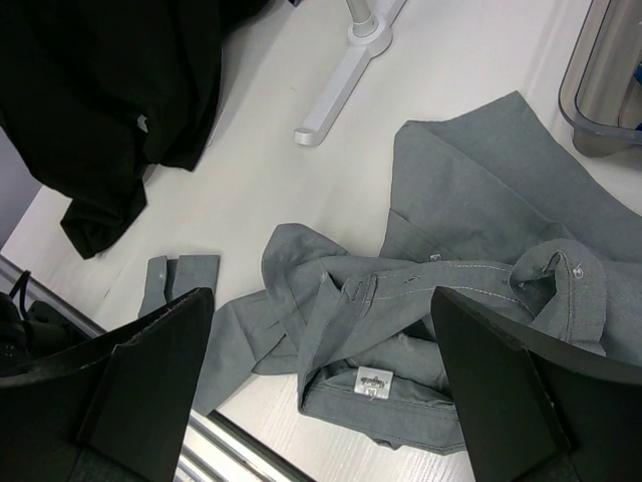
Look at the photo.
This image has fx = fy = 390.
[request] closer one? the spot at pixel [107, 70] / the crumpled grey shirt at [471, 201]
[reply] The crumpled grey shirt at [471, 201]
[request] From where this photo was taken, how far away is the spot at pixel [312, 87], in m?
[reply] 0.563 metres
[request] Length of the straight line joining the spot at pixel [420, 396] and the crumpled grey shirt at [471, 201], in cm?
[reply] 21.1 centimetres
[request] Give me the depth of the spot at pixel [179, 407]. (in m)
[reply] 0.118 metres
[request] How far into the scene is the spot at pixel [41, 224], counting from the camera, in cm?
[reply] 66.8 centimetres
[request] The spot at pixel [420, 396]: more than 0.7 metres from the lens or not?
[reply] No
